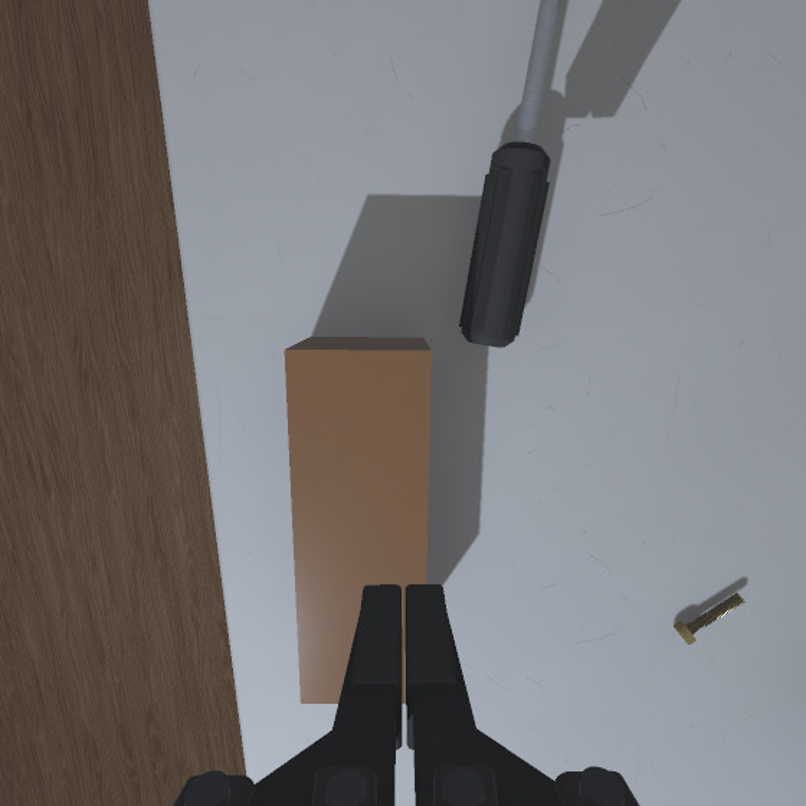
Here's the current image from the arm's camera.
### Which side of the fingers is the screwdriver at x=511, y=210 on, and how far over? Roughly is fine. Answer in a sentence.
The TCP must translate sideways to align with the screwdriver at x=511, y=210, by 4 cm right.

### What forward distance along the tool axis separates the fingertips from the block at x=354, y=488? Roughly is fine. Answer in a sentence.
Along where the gripper points, the separation between its tips and the block at x=354, y=488 is 6 cm.

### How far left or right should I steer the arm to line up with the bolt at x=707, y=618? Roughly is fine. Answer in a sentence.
Measured sideways from the fingers, the position of the bolt at x=707, y=618 is 14 cm right.

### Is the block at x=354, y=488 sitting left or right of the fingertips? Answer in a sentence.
To center on the block at x=354, y=488, the arm must translate left.

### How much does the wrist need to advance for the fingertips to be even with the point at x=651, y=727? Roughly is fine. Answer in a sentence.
Moving straight along its axis, the tool tip reaches the level of the point at x=651, y=727 after 11 cm.

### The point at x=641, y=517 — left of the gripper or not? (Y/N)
N

